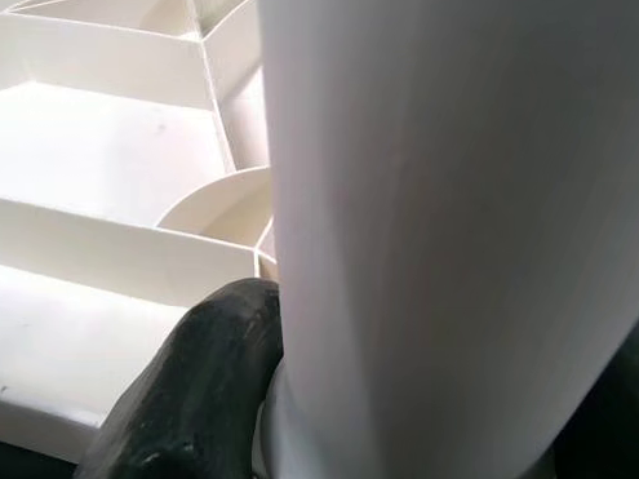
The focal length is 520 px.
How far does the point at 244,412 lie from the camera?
6.3 centimetres

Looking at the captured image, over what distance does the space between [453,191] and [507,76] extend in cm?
1.1

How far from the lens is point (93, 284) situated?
0.19 meters

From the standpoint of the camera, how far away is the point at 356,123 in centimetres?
4.8

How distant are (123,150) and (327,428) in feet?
0.78

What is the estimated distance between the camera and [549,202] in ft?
0.15

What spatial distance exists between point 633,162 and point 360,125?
2.4cm

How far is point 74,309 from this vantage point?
18.5 centimetres

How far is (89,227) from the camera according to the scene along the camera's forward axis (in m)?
0.18

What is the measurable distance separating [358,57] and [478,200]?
1.6 centimetres

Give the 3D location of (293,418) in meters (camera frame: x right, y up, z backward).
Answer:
(-0.003, -0.022, -0.064)

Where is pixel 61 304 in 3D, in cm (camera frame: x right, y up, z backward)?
(-9.1, -2.3, -18.9)

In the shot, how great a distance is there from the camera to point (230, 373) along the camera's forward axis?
0.06 m

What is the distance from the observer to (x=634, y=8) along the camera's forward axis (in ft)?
0.12

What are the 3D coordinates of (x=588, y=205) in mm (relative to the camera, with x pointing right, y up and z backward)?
(24, 3, -45)

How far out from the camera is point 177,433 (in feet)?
0.18

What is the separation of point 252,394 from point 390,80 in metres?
0.04

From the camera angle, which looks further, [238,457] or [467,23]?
[238,457]

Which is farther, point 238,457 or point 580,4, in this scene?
point 238,457
